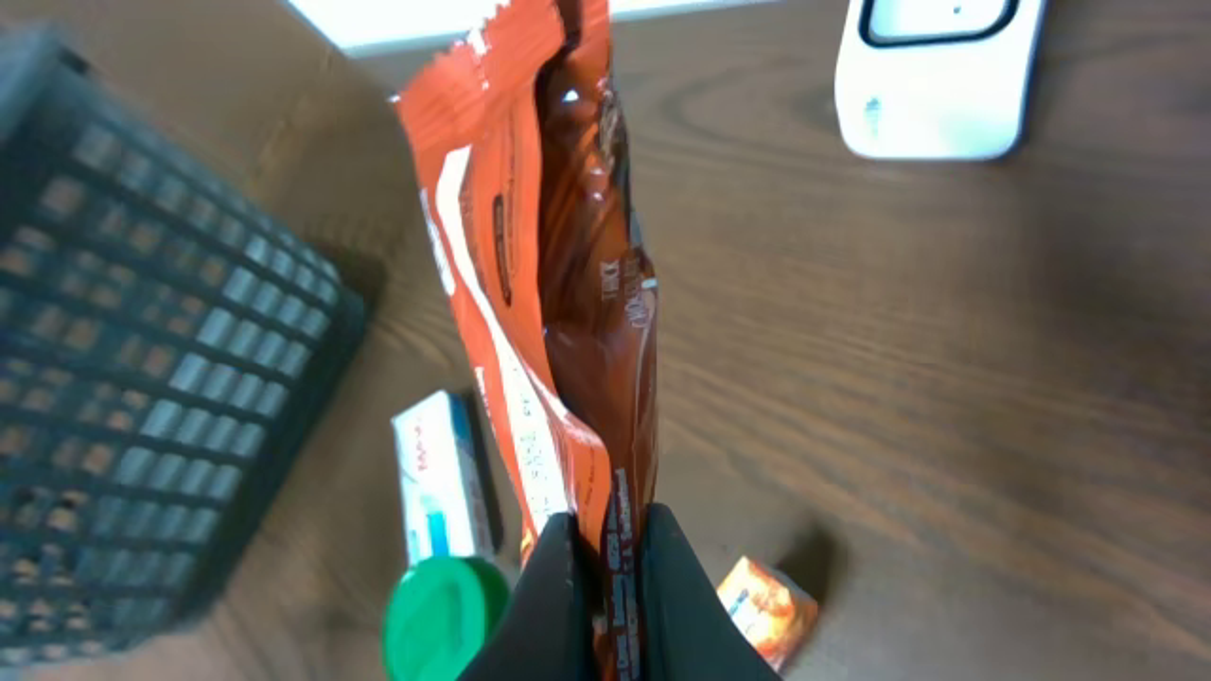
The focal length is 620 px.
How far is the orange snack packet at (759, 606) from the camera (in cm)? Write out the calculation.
Physical span ≈ 4.1 cm
Opposite edges: (724, 578), (801, 640)
Span in pixels = sqrt((801 - 724)^2 + (640 - 578)^2) = 99 px
Depth = focal length * physical span / span in pixels = 620 * 4.1 / 99 = 25.7 cm
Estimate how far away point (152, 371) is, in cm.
40.0
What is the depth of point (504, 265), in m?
0.080
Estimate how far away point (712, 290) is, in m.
0.385
